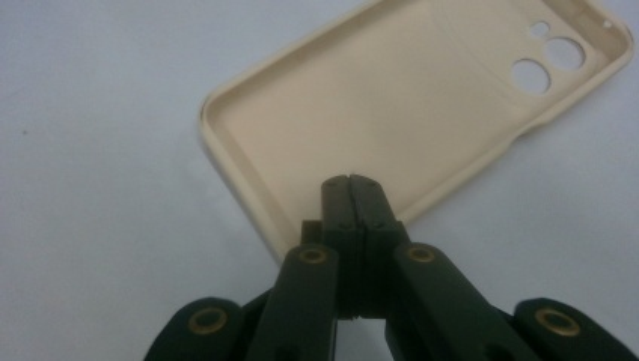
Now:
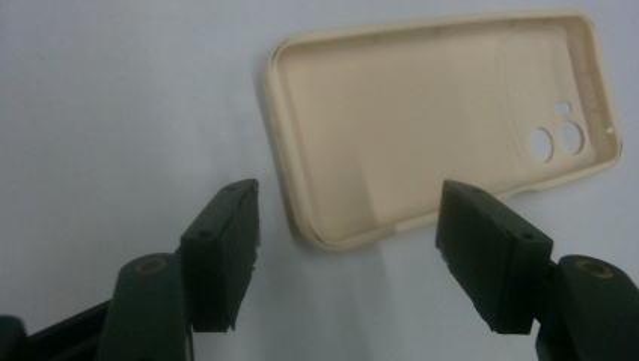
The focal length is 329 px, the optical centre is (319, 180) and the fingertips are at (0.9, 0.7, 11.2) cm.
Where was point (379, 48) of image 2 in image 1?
[306, 63]
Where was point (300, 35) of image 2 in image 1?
[221, 86]
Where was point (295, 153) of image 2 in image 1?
[251, 195]
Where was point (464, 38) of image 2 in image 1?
[391, 15]
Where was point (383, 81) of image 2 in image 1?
[323, 90]
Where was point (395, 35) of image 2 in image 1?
[318, 44]
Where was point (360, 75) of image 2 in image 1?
[297, 95]
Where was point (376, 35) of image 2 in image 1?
[296, 53]
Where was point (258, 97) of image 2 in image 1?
[208, 157]
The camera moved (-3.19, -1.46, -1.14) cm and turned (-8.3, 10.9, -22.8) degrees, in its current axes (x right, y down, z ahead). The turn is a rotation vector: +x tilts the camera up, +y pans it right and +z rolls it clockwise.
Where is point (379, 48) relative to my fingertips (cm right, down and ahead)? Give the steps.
In image 1: (306, 63)
Lens distortion: small
With the camera's turn undone = (306, 63) rotated by (8.3, -10.9, 22.8) degrees = (301, -3)
Disparity in x = 301 - 379 = -78 px
Pixels from centre = 301 - 319 = -18 px
Depth = (focal length * move right - pixels from centre * move ahead) / disparity = (329 * (-3.19) - (-18) * (-1.14)) / (-78) = (-1049.51 - 20.52) / (-78) = -1070.03 / (-78) = 13.7 cm
Right of the camera = (x - centre x) * depth / focal length = (379 - 319) * 13.7 / 329 = 2.5 cm
Down from the camera = (y - centre y) * depth / focal length = (48 - 180) * 13.7 / 329 = -5.5 cm
From the fingertips = (right, down, depth) - fingertips = (2.5, -5.5, 13.7) - (0.9, 0.7, 11.2) = (1.6, -6.2, 2.5) cm
If I closed now, would that point be between the fingertips? no
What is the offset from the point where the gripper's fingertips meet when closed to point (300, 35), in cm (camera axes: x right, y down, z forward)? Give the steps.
In image 1: (221, 86)
Lens distortion: small
With the camera's turn undone = (221, 86) rotated by (8.3, -10.9, 22.8) degrees = (203, -25)
Disparity in x = 203 - 300 = -97 px
Pixels from centre = 203 - 319 = -116 px
Depth = (focal length * move right - pixels from centre * move ahead) / disparity = (329 * (-3.19) - (-116) * (-1.14)) / (-97) = (-1049.51 - 132.24) / (-97) = -1181.75 / (-97) = 12.2 cm
Right of the camera = (x - centre x) * depth / focal length = (300 - 319) * 12.2 / 329 = -0.7 cm
Down from the camera = (y - centre y) * depth / focal length = (35 - 180) * 12.2 / 329 = -5.4 cm
From the fingertips = (right, down, depth) - fingertips = (-0.7, -5.4, 12.2) - (0.9, 0.7, 11.2) = (-1.6, -6.1, 1.0) cm
If I closed now, would that point be between the fingertips? no
